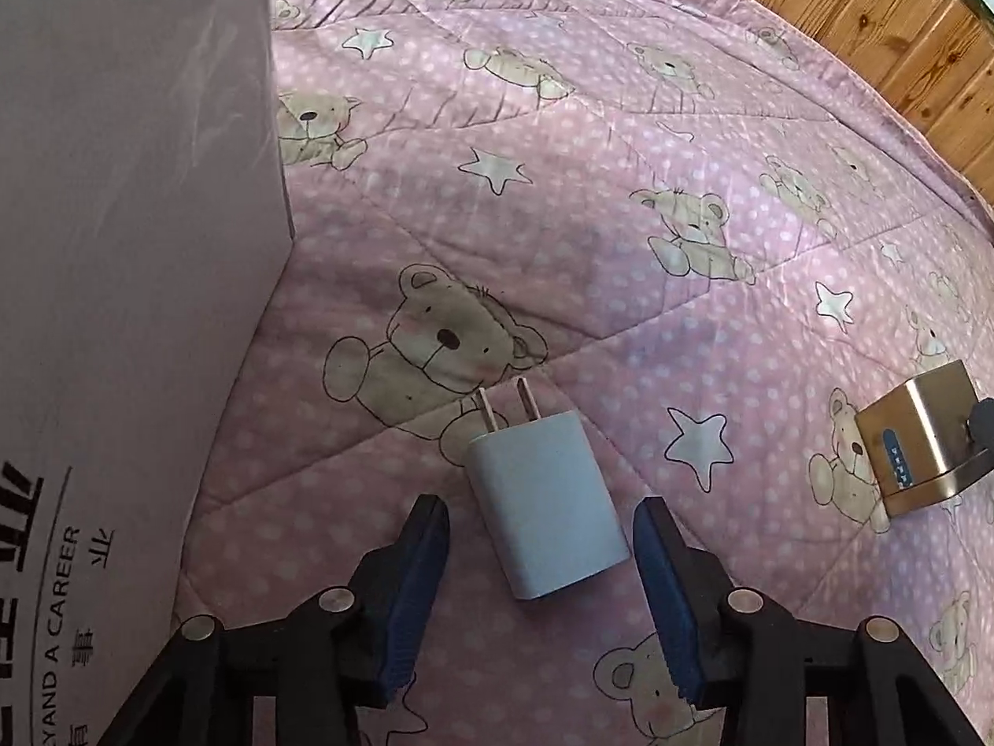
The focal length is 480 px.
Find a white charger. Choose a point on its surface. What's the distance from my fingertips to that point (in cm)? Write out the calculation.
Where the fingertips would meet: pixel (538, 508), depth ≈ 13.1 cm
White charger: pixel (537, 482), depth ≈ 11.8 cm
Forward = object depth − fingertip depth = 11.8 − 13.1 = -1.3 cm
Right of the fingertips ≈ 0.0 cm
Down from the fingertips ≈ -1.0 cm
Straight-line distance = √(forward² + right² + down²) = √((-1.3)² + 0.0² + (-1.0)²) = 1.6 cm
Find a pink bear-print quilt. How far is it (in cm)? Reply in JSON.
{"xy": [563, 162], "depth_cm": 19.4}
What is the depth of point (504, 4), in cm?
25.3
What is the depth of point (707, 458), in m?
0.155
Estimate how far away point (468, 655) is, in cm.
11.0
